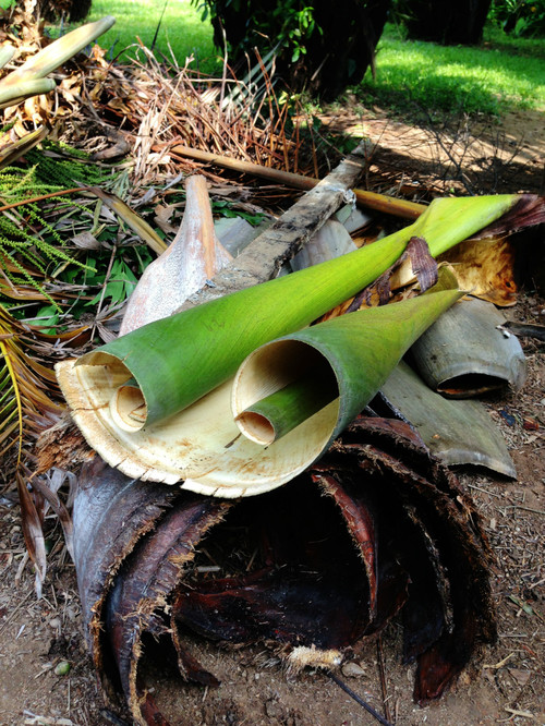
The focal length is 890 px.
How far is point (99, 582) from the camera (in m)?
0.818
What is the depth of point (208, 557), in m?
1.036
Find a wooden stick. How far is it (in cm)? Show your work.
Pixel: (303, 183)
Edge pixels: (172, 148), (421, 212)
Apparent span = √((421 − 172)² + (212 − 148)²) = 257 px
Actual span ≈ 46.4 cm
Depth = focal length × actual span / apparent span = 890 × 46.4 / 257 = 160.7 cm
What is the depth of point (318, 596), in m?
0.951
